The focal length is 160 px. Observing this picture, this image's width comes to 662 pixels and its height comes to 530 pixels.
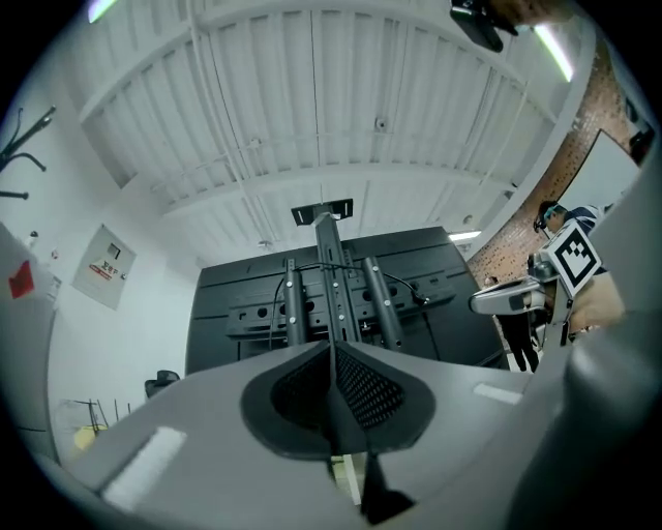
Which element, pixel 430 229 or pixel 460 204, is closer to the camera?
pixel 430 229

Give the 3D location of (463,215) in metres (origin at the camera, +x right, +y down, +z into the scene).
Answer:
(2.566, -0.945, 2.380)

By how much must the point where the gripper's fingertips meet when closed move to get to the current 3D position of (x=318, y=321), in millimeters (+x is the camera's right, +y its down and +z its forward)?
(-40, 91, 271)

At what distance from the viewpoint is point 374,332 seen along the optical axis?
38.5 cm

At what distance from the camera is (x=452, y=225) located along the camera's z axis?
8.503ft

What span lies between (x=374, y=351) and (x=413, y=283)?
369mm

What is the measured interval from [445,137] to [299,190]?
1.82 m

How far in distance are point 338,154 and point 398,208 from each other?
1225 mm

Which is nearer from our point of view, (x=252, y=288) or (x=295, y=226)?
(x=252, y=288)

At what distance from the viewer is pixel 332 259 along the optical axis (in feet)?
1.51

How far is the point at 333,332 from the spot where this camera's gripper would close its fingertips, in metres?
0.27

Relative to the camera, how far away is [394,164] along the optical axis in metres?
1.52

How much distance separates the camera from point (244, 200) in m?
1.64

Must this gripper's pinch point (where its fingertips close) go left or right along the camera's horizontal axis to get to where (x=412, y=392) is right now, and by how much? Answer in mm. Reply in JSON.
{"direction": "right", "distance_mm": 23}

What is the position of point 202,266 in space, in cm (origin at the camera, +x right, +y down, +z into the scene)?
(-224.6, 2.9, 227.6)

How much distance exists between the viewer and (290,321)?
0.33 meters

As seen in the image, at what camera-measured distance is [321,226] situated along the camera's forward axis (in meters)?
0.53

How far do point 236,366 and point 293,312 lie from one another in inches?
11.47

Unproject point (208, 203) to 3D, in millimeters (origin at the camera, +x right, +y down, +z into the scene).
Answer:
(-1317, -665, 1363)

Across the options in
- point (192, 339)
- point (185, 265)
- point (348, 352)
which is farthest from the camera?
point (185, 265)

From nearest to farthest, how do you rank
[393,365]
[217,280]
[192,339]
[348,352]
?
1. [393,365]
2. [348,352]
3. [192,339]
4. [217,280]

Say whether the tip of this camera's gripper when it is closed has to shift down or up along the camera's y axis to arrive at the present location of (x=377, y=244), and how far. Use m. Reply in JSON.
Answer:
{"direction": "up", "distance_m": 0.133}

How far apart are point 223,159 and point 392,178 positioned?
1.78 m

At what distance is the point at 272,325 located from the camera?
379 mm

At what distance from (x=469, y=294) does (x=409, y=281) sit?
0.28 meters

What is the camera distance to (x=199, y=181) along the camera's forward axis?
127.8 cm

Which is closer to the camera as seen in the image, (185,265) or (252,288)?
(252,288)
